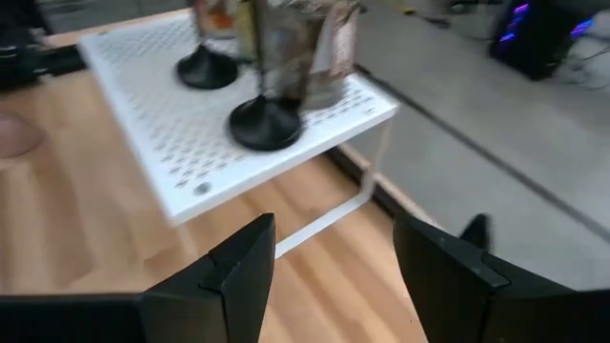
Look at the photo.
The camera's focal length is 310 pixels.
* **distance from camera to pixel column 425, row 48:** 103.2 inches
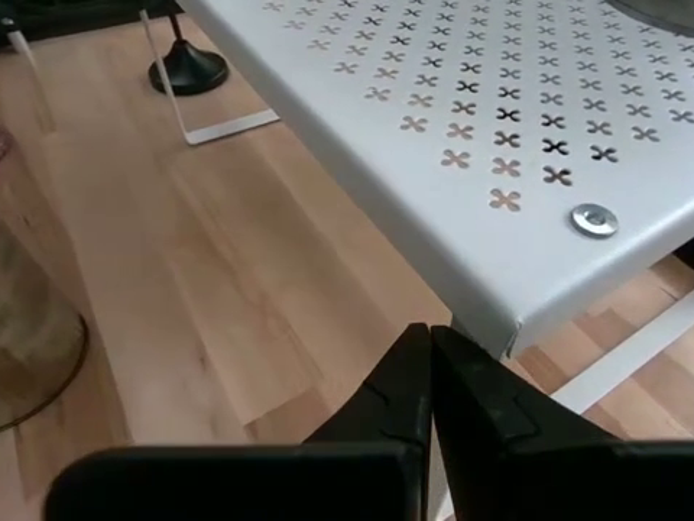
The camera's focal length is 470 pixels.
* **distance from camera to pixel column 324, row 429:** 2.4 inches
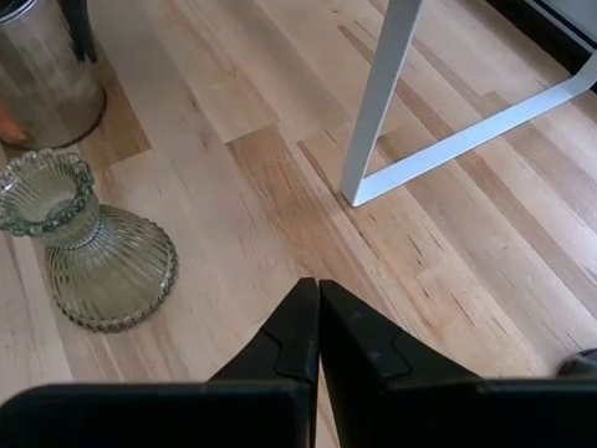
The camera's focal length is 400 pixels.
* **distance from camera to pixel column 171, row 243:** 9.3 inches
